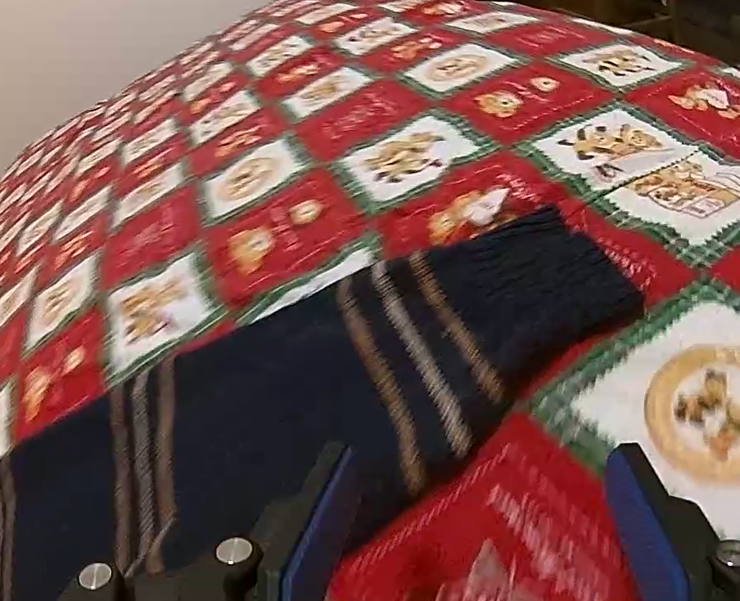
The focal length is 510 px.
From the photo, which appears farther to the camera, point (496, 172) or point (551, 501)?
point (496, 172)

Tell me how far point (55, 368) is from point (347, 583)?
0.267 metres

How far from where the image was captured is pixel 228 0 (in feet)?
5.521

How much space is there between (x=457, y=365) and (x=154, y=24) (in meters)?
1.990

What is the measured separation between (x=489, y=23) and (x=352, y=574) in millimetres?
493

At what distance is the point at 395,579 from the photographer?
0.464 feet

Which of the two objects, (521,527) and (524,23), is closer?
(521,527)

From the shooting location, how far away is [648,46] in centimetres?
33.0

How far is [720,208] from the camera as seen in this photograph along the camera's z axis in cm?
18.6

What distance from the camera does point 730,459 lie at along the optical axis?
11.6 centimetres

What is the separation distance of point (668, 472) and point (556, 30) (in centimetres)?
41.2

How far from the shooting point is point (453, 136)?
30.4 centimetres

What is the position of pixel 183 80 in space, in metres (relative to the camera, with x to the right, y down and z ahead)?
(-0.318, -0.351, 0.723)

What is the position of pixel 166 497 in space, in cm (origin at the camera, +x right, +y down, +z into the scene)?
(-9.2, 8.2, 19.4)

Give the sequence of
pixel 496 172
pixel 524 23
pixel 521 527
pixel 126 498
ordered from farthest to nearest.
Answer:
1. pixel 524 23
2. pixel 496 172
3. pixel 126 498
4. pixel 521 527

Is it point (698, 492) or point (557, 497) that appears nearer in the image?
point (698, 492)

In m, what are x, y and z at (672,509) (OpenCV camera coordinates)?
(0.052, 0.038, 0.072)

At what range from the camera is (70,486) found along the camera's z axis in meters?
0.223

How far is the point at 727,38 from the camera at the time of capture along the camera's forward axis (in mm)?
1144

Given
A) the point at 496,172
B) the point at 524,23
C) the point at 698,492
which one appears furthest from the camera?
the point at 524,23

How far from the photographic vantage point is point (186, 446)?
209mm

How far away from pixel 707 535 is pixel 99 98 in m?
2.091

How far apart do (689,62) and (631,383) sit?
11.78 inches
